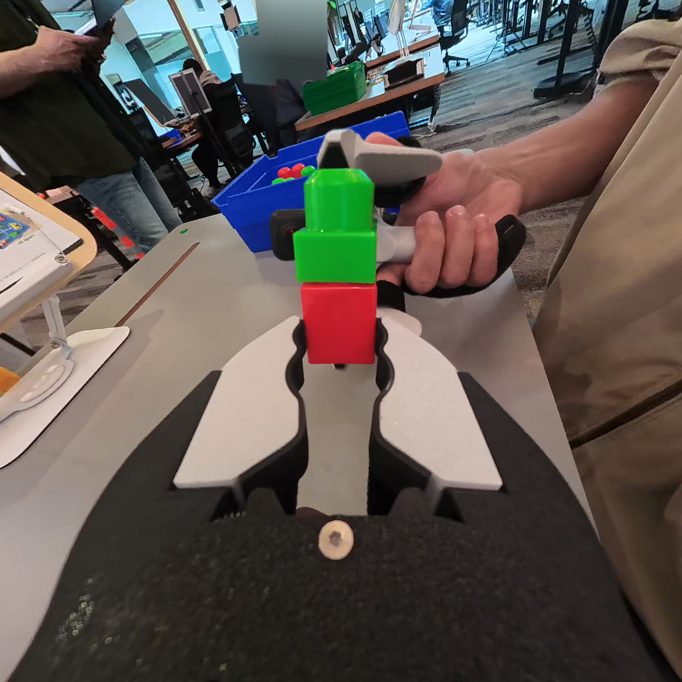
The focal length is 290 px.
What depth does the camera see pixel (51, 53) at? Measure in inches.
Approximately 27.1 inches.
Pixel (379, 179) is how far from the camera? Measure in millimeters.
168 millimeters or so.
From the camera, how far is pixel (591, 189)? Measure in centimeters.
It's about 26.9 centimeters away.
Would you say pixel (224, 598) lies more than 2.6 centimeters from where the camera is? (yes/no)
Yes
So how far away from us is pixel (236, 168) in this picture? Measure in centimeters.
It's roughly 339.3 centimeters from the lens.
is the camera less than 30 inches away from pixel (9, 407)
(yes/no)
Yes
